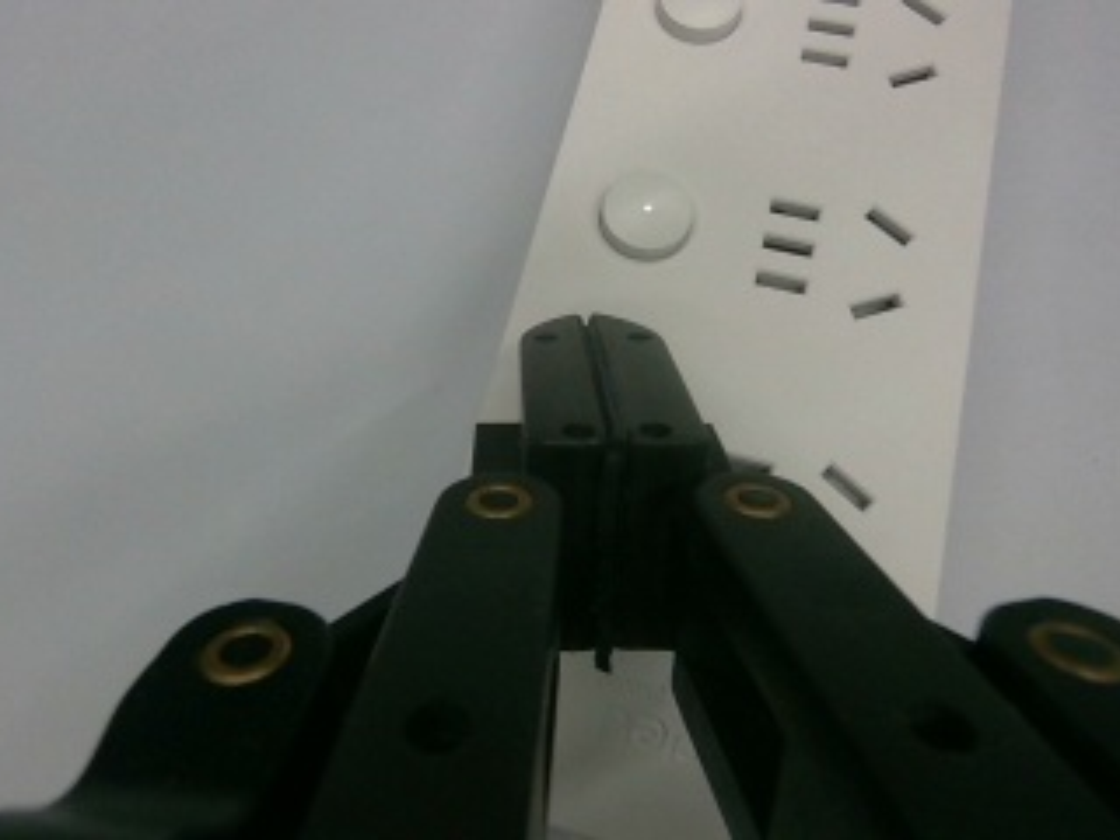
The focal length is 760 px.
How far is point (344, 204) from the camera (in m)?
0.16
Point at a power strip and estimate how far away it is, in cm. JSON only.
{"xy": [789, 225], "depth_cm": 11.8}
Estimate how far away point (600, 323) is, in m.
0.10
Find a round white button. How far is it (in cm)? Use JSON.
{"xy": [649, 215], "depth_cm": 11.9}
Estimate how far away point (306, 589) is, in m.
0.14
